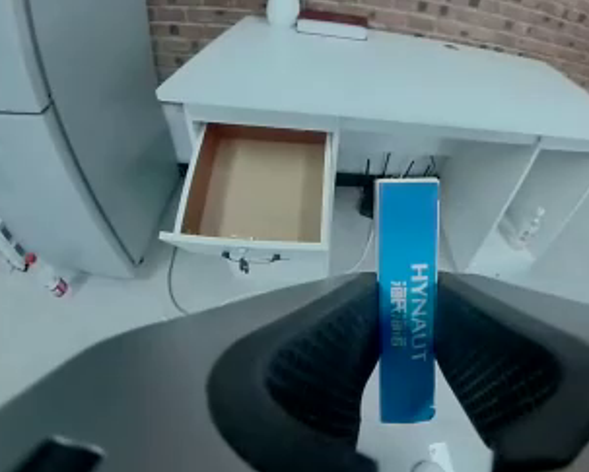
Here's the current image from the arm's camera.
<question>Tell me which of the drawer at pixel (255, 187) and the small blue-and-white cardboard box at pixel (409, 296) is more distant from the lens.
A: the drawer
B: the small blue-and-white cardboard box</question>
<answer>A: the drawer</answer>
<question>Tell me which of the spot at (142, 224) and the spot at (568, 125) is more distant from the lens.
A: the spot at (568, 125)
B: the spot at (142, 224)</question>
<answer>B: the spot at (142, 224)</answer>
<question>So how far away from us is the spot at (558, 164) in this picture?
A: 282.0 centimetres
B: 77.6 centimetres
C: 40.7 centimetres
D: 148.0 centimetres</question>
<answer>B: 77.6 centimetres</answer>
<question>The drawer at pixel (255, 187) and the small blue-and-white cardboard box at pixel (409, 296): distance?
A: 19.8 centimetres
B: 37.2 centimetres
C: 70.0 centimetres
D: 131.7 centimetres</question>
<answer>C: 70.0 centimetres</answer>
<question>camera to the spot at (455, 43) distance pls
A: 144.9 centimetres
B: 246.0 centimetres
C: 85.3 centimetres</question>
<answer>C: 85.3 centimetres</answer>
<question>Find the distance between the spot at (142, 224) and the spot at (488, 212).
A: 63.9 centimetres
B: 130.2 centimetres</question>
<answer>B: 130.2 centimetres</answer>
